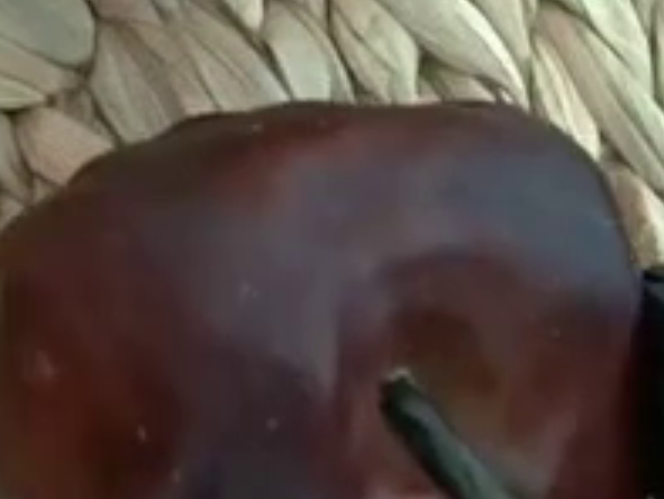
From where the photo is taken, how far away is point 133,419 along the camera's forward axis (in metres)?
0.09

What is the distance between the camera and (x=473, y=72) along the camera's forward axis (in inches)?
6.62

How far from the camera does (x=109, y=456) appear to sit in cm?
8.7

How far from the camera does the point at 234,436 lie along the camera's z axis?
0.08 metres

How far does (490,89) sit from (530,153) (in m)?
0.07

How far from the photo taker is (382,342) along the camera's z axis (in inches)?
3.38

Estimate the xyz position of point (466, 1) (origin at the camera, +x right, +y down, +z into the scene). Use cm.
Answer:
(2.0, -3.8, 17.0)

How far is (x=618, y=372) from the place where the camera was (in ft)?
0.33

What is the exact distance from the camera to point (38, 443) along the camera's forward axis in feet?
0.30

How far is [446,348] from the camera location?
8.9 centimetres

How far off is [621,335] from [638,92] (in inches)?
3.21

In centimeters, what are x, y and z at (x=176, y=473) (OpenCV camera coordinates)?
(-1.2, 1.7, 8.4)

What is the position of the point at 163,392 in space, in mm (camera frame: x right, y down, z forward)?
(-13, 11, 84)

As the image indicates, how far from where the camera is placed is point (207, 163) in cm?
9.0
